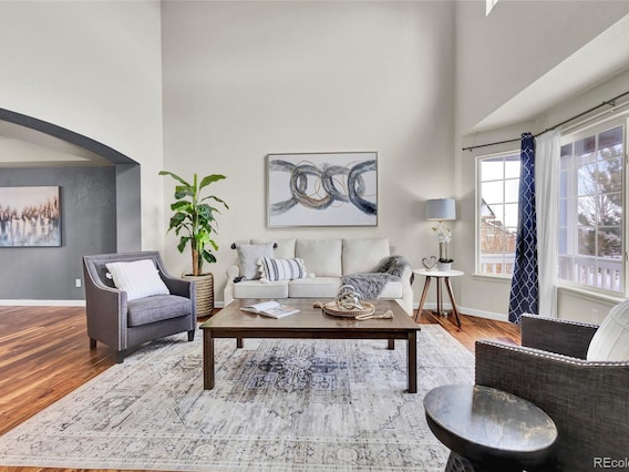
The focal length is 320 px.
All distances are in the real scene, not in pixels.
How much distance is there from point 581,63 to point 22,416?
14.8ft

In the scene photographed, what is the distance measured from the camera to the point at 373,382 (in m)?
2.21

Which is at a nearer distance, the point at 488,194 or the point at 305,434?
the point at 305,434

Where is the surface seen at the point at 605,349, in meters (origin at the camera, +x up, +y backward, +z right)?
(-0.40, -1.12, 1.02)

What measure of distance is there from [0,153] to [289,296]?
439 centimetres

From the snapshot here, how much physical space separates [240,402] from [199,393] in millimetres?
318

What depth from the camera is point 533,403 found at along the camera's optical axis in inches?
44.8

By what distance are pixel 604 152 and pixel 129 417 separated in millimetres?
4170

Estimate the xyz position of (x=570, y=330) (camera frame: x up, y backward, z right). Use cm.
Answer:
(-45, -154, 123)

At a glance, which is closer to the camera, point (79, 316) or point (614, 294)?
point (614, 294)

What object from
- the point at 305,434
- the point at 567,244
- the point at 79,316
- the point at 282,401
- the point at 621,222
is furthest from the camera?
the point at 79,316

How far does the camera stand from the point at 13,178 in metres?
4.52

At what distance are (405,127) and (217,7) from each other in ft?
10.6

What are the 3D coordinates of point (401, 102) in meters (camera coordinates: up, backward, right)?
(1.88, -4.48, 1.22)

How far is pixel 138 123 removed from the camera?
4.14 meters

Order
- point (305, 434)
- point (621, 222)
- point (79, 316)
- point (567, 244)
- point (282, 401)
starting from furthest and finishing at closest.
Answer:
point (79, 316), point (567, 244), point (621, 222), point (282, 401), point (305, 434)

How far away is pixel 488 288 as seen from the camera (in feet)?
13.2

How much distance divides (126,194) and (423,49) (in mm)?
4454

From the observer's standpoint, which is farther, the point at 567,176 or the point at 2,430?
the point at 567,176

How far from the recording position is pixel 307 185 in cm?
452

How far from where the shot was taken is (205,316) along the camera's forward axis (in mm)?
4090

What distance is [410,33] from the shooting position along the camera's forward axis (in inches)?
174

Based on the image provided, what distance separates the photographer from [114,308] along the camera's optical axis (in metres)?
2.55
